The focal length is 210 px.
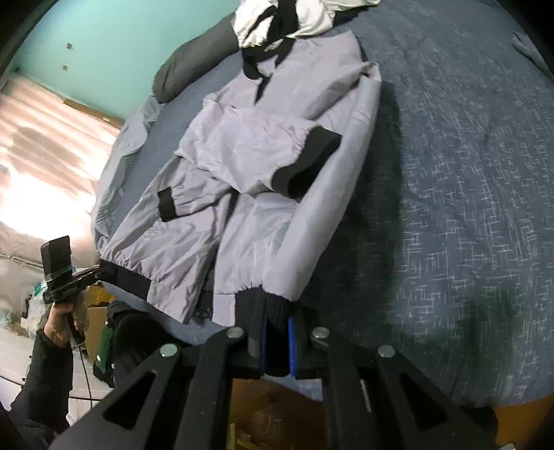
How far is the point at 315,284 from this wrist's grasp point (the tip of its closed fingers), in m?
0.08

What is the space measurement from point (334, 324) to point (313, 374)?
0.12m

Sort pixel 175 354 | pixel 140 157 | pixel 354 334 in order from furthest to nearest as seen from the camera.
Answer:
pixel 140 157
pixel 354 334
pixel 175 354

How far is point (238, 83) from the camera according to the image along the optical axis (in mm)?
456

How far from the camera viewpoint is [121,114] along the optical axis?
1.37 m

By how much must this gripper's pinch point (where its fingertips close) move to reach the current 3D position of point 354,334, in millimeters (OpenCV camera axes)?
(67, 47, 35)

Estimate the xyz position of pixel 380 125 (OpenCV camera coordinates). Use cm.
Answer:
(12.6, -13.7, 21.2)

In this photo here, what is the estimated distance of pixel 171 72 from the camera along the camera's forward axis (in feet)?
2.85

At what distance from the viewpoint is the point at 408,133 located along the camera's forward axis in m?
0.19

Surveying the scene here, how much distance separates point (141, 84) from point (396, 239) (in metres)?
1.95

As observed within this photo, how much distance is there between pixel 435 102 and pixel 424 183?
0.13 meters

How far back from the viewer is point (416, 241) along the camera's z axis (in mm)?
157

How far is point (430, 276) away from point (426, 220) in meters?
0.05

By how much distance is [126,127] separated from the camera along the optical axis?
1238 mm

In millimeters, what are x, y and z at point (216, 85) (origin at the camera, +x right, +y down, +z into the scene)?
(-220, -563, 619)

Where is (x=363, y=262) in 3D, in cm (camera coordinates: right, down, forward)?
(7.8, 2.2, 18.2)

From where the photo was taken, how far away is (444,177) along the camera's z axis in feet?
0.50

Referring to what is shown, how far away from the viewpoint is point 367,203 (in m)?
0.20

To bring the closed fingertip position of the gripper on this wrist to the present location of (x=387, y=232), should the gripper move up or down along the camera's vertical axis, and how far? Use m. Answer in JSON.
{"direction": "up", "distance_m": 0.042}

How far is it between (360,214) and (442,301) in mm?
114

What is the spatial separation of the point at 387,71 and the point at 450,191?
0.814ft

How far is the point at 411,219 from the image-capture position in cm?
16.6

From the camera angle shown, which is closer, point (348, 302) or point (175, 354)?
point (175, 354)

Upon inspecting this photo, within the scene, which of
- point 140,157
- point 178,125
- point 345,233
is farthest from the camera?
point 140,157

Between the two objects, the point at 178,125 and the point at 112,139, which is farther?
the point at 112,139

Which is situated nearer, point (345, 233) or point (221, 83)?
point (345, 233)

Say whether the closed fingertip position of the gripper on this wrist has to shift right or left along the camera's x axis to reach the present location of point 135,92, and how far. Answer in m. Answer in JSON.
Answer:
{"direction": "left", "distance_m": 1.182}
